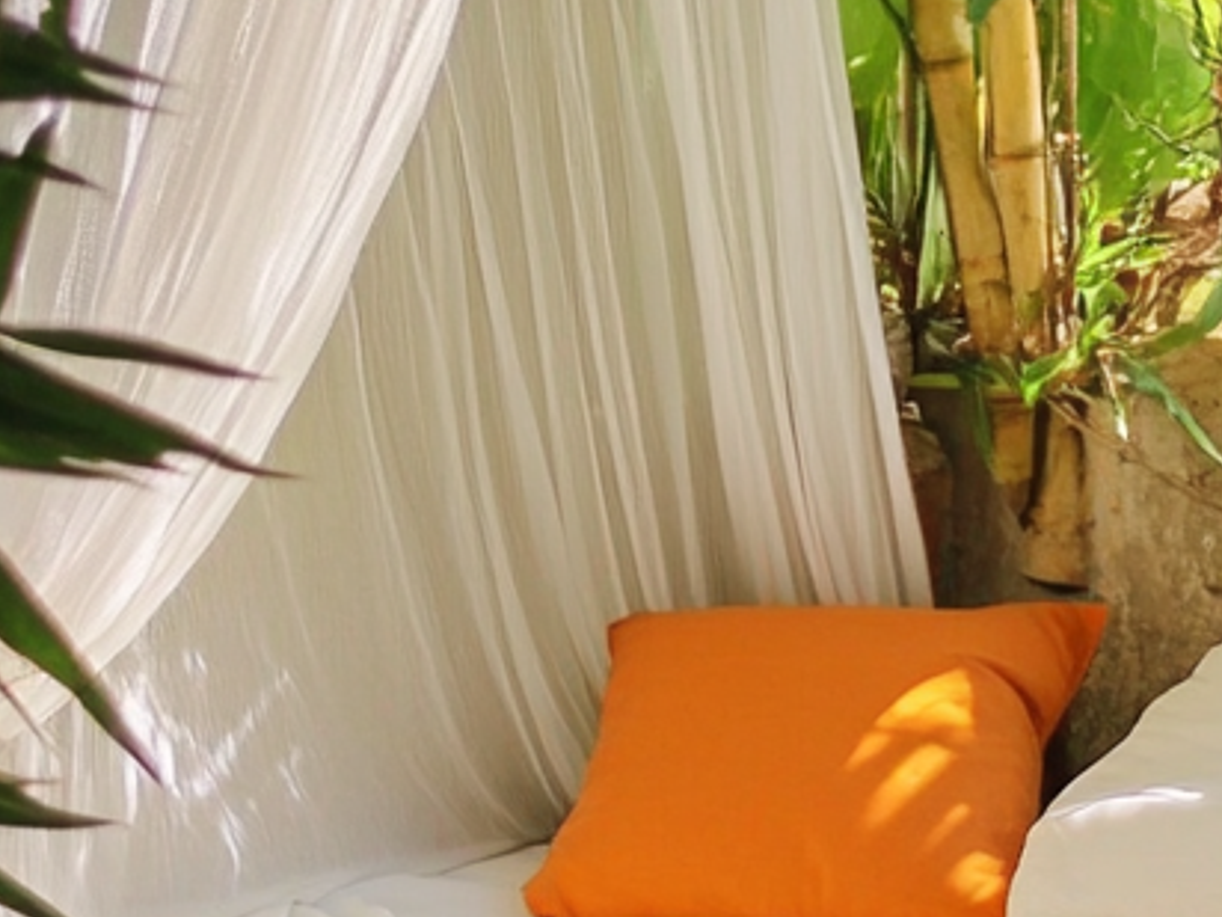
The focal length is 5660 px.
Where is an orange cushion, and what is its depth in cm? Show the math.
Location: (814, 770)
Opposite edges: (532, 873), (1078, 689)
Apparent size = sqrt((1078 - 532)^2 + (873 - 689)^2) = 576 px
Real size: about 45.8 cm
Distance = focal length * real size / apparent size = 5660 * 45.8 / 576 = 450.0 cm
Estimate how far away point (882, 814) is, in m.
4.439
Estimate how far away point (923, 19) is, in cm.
474.0
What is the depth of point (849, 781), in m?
4.467
